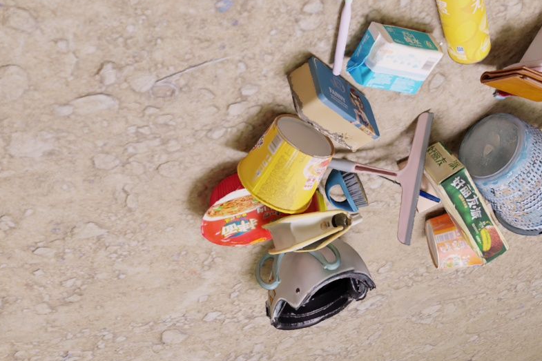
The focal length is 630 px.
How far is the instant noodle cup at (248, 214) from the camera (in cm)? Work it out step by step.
Opposite edges: (212, 191), (271, 238)
Actual size across the line of sight ≈ 13.6 cm
Size in the image = sqrt((271 - 212)^2 + (238 - 191)^2) = 75 px
Depth = focal length * actual size / size in the image = 630 * 13.6 / 75 = 114.2 cm
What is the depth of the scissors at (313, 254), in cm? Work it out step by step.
Opposite edges: (255, 276), (337, 249)
Actual size across the line of sight ≈ 17.0 cm
Size in the image = sqrt((337 - 255)^2 + (276 - 249)^2) = 86 px
Depth = focal length * actual size / size in the image = 630 * 17.0 / 86 = 124.5 cm
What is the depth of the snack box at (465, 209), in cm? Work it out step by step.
Opposite edges: (428, 146), (499, 255)
Actual size across the line of sight ≈ 25.0 cm
Size in the image = sqrt((499 - 428)^2 + (255 - 146)^2) = 130 px
Depth = focal length * actual size / size in the image = 630 * 25.0 / 130 = 121.2 cm
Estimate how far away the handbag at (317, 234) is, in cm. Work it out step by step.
Opposite edges: (264, 228), (361, 216)
Actual size across the line of sight ≈ 17.0 cm
Size in the image = sqrt((361 - 264)^2 + (228 - 216)^2) = 98 px
Depth = focal length * actual size / size in the image = 630 * 17.0 / 98 = 109.3 cm
